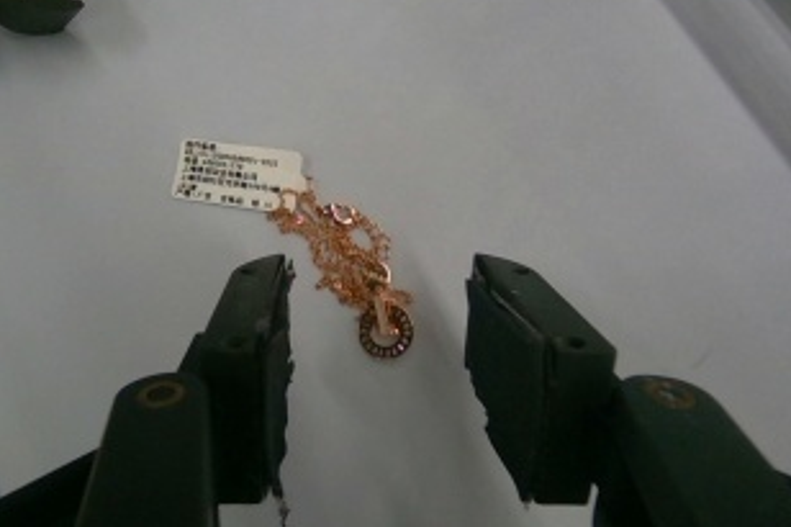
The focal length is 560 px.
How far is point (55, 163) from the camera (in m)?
0.14
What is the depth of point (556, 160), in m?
0.13
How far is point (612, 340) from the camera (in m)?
0.12
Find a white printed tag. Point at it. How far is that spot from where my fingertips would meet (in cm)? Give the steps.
Where the fingertips would meet: pixel (377, 302), depth ~ 11.2 cm
White printed tag: pixel (229, 173), depth ~ 13.3 cm
Forward = object depth - fingertip depth = 13.3 - 11.2 = 2.1 cm
Right of the fingertips ~ -3.3 cm
Down from the fingertips ~ -2.9 cm
Distance = sqrt(forward**2 + right**2 + down**2) = sqrt(2.1**2 + (-3.3)**2 + (-2.9)**2) = 4.9 cm
